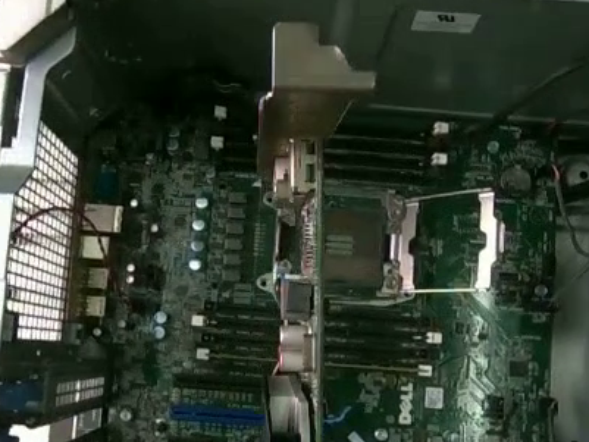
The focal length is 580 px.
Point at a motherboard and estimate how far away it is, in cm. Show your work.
Pixel: (436, 245)
Edge pixels: (82, 312), (551, 325)
Apparent span = √((551 − 82)² + (325 − 312)²) = 469 px
Real span ≈ 30.3 cm
Depth = focal length × real span ÷ apparent span = 580 × 30.3 ÷ 469 = 37.5 cm
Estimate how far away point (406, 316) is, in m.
0.375
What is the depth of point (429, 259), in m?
0.380
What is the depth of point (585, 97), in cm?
33.7
